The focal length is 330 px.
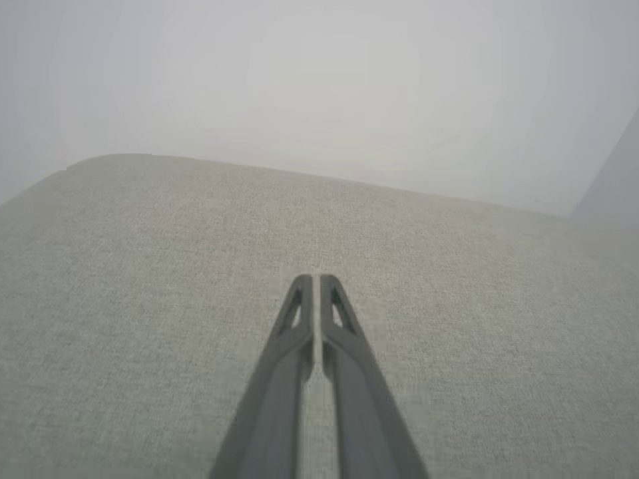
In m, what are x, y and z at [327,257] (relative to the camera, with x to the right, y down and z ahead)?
(0.008, 0.017, 0.308)

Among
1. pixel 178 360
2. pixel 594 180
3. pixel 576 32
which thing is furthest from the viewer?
pixel 594 180

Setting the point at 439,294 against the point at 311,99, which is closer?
the point at 439,294

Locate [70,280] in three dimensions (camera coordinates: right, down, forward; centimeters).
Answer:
(-19.2, 3.2, 25.0)

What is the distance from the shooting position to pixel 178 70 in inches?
23.49

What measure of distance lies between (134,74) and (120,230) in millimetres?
447

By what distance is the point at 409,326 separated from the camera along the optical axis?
0.255m

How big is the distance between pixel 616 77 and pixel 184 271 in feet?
2.717

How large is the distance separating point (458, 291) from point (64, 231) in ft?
1.206

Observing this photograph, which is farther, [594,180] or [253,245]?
[594,180]

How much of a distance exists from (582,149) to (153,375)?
34.04 inches

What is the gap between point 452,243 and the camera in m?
0.360

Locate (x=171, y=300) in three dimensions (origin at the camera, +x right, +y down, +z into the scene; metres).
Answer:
(-0.110, 0.045, 0.245)

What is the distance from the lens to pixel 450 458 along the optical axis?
190 mm

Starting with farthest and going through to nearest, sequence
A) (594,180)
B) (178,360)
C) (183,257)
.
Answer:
(594,180) > (183,257) > (178,360)

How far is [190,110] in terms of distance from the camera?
63.7 centimetres

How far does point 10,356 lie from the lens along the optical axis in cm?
19.4

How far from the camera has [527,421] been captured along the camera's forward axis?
0.212 metres

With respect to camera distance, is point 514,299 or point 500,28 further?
point 500,28

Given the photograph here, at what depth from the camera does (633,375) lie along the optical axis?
250 mm

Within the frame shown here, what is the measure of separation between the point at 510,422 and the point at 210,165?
1.492 ft

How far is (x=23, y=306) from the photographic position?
0.741 ft

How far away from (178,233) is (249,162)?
1.365 ft
